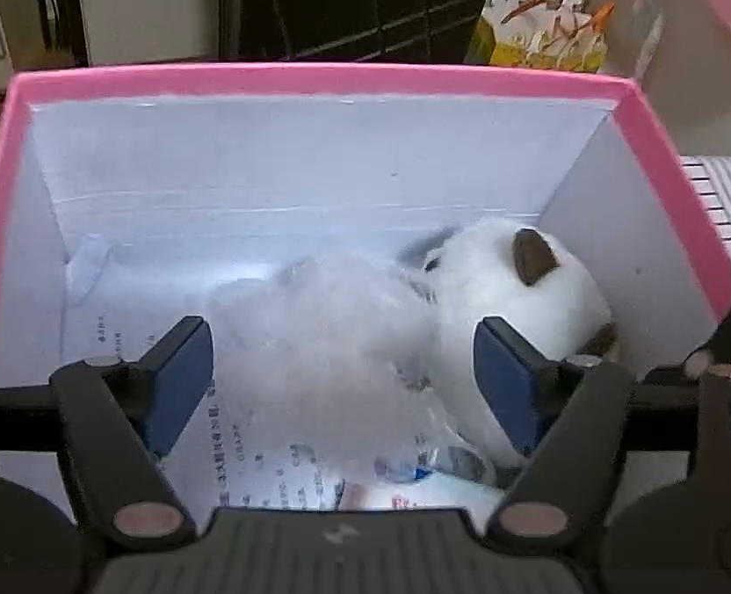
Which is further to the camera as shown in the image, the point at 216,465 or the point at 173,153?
the point at 216,465

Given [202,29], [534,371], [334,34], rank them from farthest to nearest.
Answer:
[202,29], [334,34], [534,371]

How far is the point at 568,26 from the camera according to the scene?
3.497 ft

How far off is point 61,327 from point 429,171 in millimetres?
138

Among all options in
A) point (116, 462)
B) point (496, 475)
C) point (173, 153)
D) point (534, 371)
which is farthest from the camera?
point (496, 475)

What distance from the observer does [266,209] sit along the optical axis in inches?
8.82

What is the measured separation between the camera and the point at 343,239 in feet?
0.815

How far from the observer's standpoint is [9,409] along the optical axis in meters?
0.084

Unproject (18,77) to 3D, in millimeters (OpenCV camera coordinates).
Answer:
(-93, -56, 151)

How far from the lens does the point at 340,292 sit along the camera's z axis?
0.207 m

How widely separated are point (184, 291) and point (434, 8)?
25.93 inches

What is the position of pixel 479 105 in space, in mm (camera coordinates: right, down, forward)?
(36, -59, 197)

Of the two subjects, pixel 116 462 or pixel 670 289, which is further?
pixel 670 289

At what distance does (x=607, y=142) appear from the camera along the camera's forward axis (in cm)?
21.5

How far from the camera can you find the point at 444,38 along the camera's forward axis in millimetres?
827

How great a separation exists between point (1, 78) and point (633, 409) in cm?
121.8

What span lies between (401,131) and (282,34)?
60.0 cm

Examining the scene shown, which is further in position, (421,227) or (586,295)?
(421,227)

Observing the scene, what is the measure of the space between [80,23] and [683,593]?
3.443 feet

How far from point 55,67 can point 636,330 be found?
1182mm

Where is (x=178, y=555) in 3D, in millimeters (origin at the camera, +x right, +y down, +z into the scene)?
(-16, 24, 55)

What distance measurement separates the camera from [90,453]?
2.88 inches

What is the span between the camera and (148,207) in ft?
0.698
